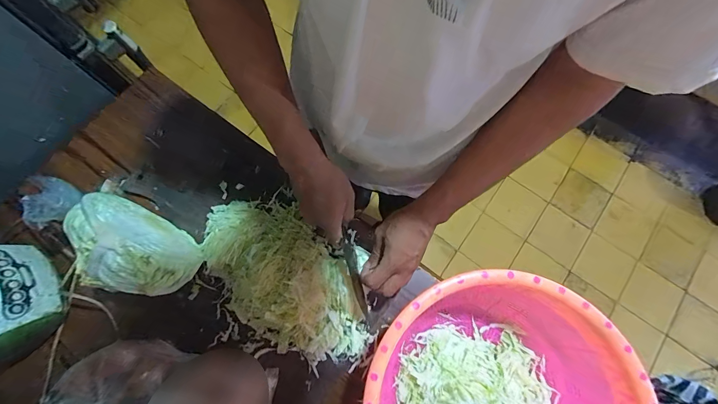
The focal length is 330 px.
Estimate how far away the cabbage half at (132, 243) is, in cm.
47.3
